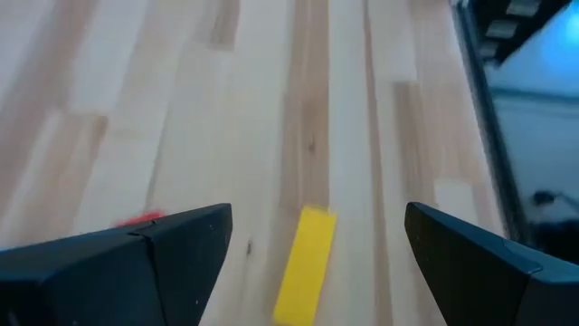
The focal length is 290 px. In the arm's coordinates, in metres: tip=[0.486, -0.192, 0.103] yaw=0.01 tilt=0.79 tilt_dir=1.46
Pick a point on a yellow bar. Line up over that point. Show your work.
Yellow bar: pixel (307, 265)
Where the gripper would land: (292, 252)
Offset right in the picture ≈ 0.010 m
Offset up in the picture ≈ -0.008 m
Picture right, in the arm's axes = (cos(yaw), sin(yaw)) = (cos(0.01), sin(0.01)) = (1.000, 0.010)
Picture up, in the arm's axes = (-sin(yaw), cos(yaw)) = (-0.010, 1.000)
Move = offset right * picture right + offset up * picture up = 0.010 * (1.000, 0.010) + (-0.008) * (-0.010, 1.000) = (0.010, -0.008) m
Goal = tip + move = (0.486, -0.192) + (0.010, -0.008) = (0.496, -0.200) m
Length of the move = sqrt(0.010^2 + (-0.008)^2) = 0.013 m
Lined up before moving (within 0.02 m)? 0.013 < 0.02, so yes
